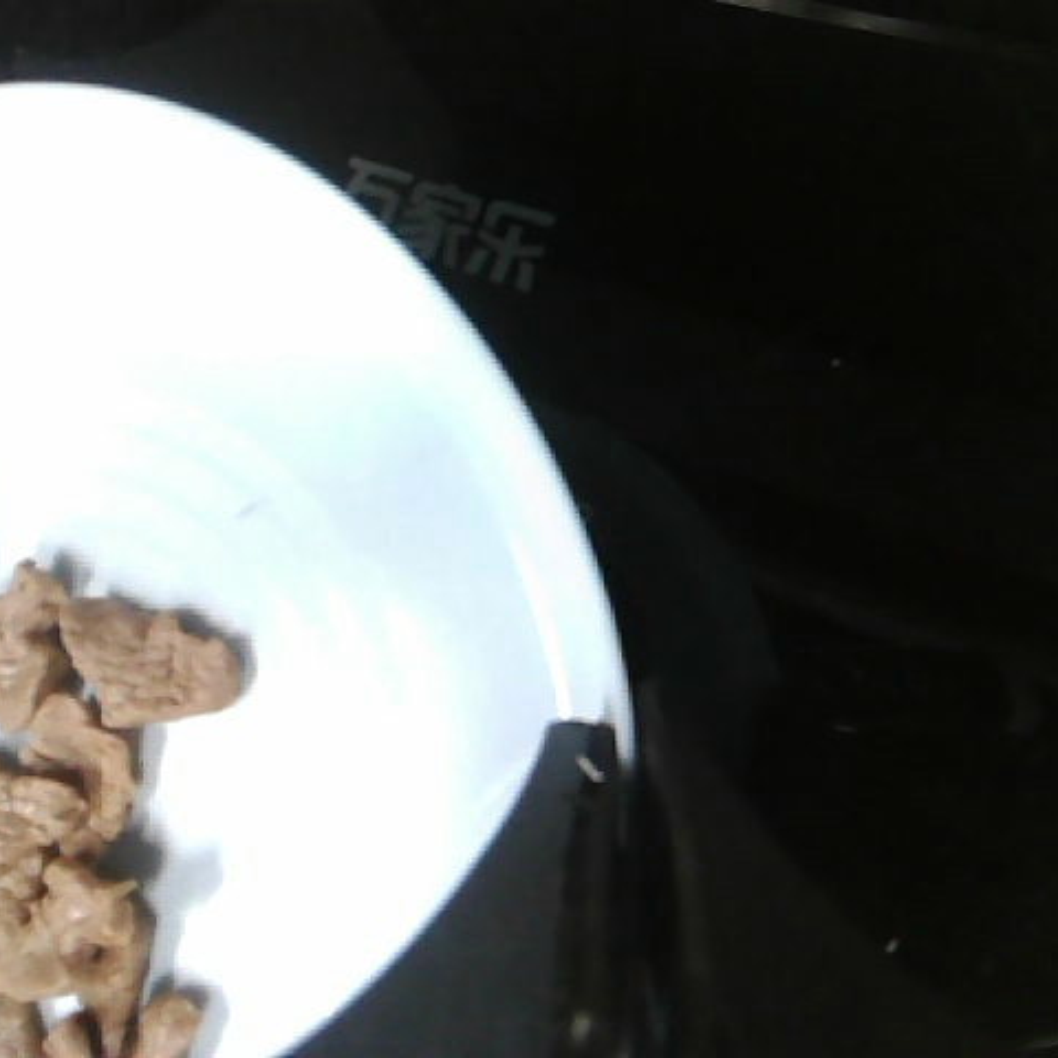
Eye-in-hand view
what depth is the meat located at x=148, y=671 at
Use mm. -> It's roughly 146 mm from the lens.
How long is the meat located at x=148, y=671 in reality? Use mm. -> I'd guess 22 mm.
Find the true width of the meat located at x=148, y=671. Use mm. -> Close to 15 mm.
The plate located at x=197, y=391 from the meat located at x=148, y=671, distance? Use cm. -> approx 3.8 cm
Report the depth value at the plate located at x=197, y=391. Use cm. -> Its depth is about 14.3 cm.
